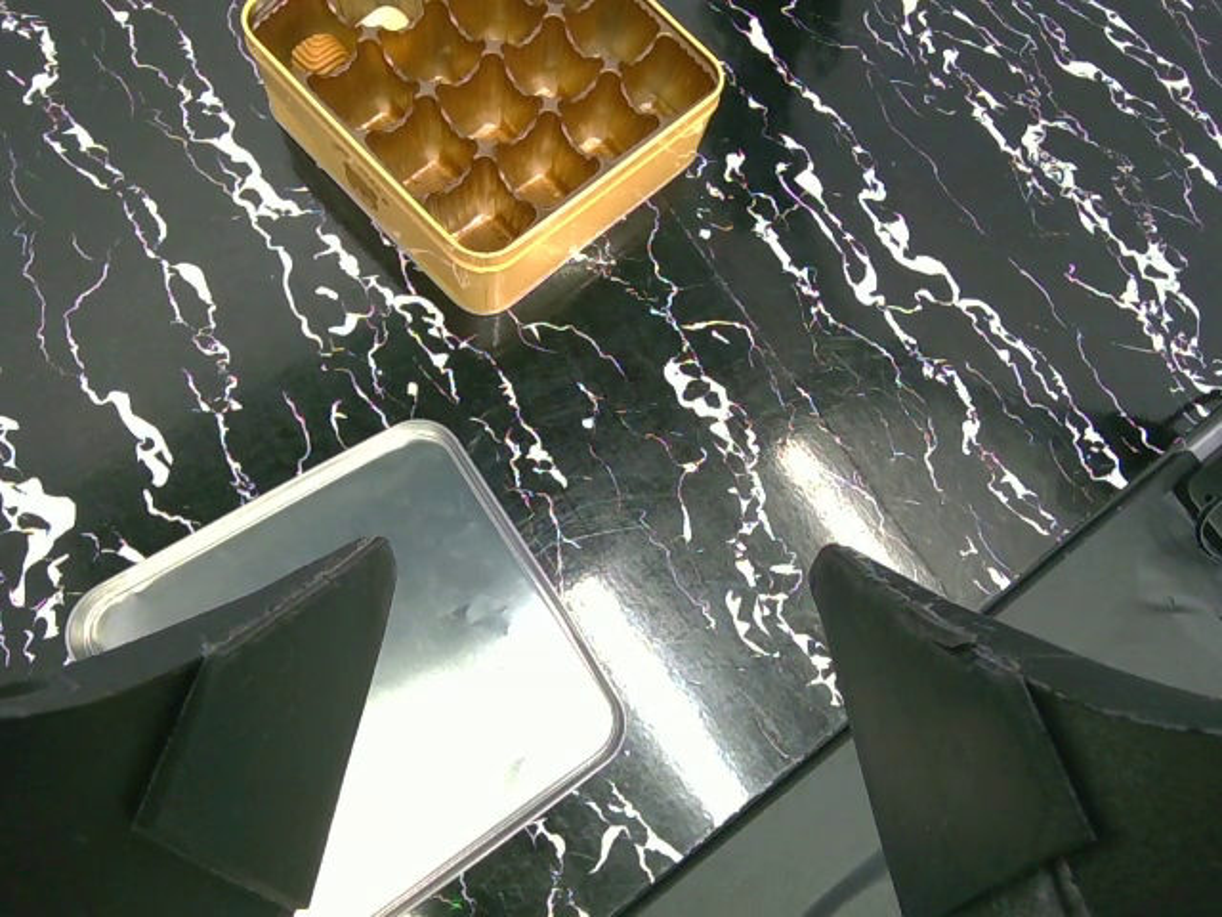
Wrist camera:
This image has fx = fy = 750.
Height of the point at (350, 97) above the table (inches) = 1.2
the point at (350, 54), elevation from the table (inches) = 1.3
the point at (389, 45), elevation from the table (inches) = 1.8
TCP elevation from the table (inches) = 8.4
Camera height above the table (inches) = 14.2
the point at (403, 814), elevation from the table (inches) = 0.0
